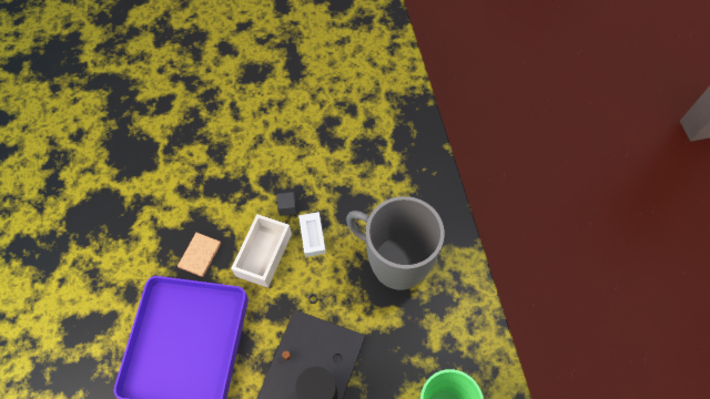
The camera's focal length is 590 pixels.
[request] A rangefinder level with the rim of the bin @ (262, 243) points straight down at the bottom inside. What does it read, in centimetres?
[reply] 3.0
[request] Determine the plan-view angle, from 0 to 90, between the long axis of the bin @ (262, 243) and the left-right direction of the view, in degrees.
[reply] 70
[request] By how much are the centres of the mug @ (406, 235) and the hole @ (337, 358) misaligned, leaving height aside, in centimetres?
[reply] 16.4
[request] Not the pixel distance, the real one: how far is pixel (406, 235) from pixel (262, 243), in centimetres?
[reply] 21.2
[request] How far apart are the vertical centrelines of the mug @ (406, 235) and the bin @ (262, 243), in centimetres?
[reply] 19.9
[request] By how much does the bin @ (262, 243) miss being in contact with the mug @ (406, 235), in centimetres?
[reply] 8.7
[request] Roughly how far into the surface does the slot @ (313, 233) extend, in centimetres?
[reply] 0.7
